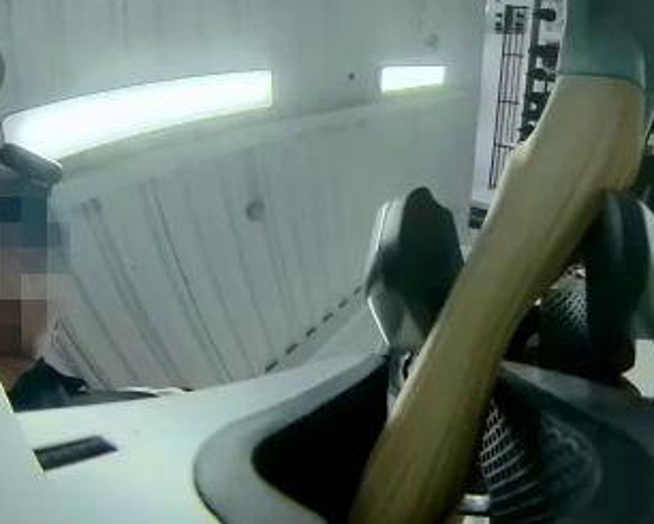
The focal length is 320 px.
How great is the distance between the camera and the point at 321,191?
106.97 inches

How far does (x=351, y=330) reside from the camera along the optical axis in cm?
340.6

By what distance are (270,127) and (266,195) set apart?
55.7 cm

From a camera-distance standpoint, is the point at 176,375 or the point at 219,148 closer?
the point at 219,148

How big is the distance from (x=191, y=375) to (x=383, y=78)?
256.0 centimetres

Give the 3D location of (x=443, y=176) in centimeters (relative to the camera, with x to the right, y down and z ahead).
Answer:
(165.3, -123.5, 435.1)

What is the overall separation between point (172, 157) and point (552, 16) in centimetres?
383.9

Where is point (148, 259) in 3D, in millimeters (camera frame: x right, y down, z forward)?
(-1022, 12, 1879)

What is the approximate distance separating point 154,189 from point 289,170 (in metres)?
0.964

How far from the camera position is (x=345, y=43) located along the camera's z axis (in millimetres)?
2270

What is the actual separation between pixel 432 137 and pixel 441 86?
2.224 ft

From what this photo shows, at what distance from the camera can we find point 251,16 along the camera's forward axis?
1706mm

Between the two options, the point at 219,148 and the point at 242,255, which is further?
the point at 242,255

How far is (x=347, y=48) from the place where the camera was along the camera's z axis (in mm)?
2303

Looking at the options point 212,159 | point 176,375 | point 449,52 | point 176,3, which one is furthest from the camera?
point 449,52

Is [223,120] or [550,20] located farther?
[550,20]

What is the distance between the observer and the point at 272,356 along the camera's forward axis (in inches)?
114.46

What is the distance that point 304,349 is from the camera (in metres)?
3.064

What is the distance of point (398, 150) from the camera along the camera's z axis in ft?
10.842

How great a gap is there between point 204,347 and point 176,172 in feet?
3.924

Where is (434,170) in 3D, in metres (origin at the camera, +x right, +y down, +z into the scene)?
(1.423, -1.241, 4.072)

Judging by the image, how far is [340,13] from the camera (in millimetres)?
2120

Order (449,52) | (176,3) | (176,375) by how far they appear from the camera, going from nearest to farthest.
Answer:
(176,3), (176,375), (449,52)
